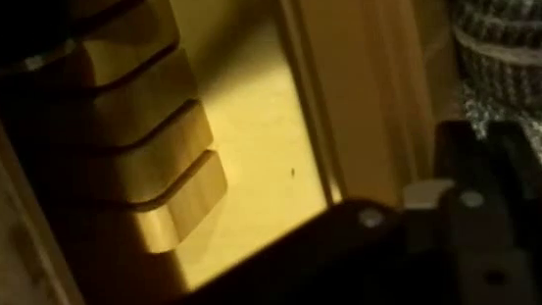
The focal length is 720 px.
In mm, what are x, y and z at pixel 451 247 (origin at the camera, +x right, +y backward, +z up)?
(27, -107, -14)

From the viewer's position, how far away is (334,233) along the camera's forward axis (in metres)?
0.116

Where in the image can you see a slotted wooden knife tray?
(136, 82)

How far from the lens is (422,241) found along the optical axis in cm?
12.2

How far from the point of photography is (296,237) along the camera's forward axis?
0.380 ft

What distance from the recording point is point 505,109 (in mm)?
212

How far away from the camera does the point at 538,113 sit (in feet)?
0.682

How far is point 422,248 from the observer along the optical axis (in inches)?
4.74

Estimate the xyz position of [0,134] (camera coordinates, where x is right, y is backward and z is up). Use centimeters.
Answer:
(-5.3, -14.9, 0.4)

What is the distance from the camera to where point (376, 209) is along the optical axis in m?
0.123

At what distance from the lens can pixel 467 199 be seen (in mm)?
125
